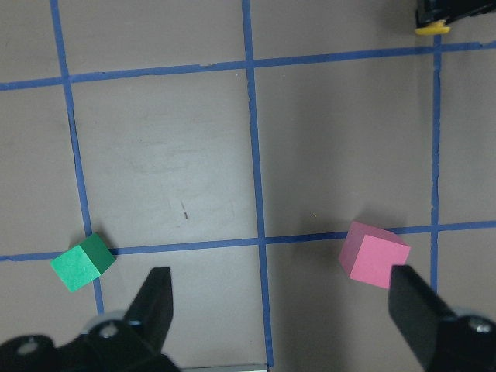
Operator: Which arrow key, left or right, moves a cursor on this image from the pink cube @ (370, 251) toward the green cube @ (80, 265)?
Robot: left
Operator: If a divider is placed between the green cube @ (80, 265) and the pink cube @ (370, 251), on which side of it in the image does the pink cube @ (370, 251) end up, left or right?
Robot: right
